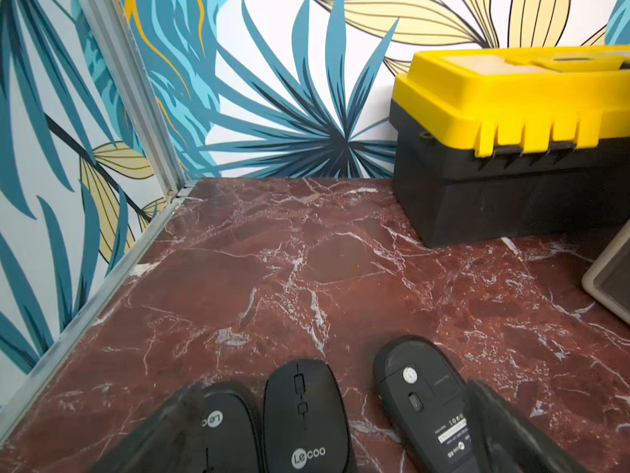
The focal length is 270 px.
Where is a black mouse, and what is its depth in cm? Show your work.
Pixel: (307, 444)
Endpoints: (263, 419), (347, 419)
Apparent size = 347 - 263 = 84 px
Actual size ~ 5.7 cm
Distance from the camera = focal length * actual size / apparent size = 270 * 5.7 / 84 = 18.3 cm
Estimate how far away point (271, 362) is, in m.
0.24
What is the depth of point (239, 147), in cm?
47.4
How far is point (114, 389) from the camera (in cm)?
22.1
